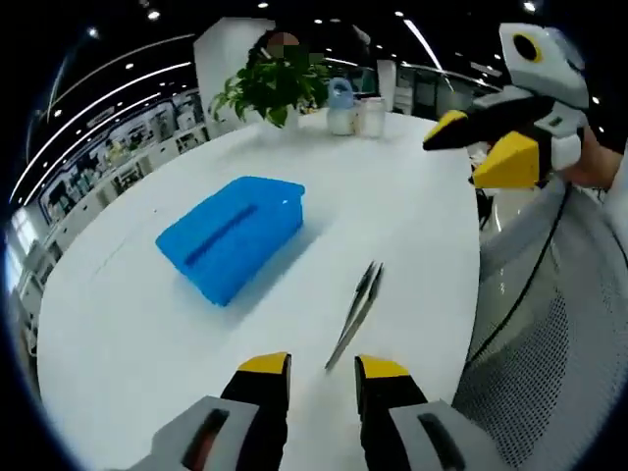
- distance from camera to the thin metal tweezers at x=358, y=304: 7.6 inches
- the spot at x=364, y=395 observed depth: 2.8 inches
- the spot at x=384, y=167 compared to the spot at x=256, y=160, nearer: The spot at x=384, y=167
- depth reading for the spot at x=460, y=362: 5.5 inches
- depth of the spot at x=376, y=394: 2.6 inches
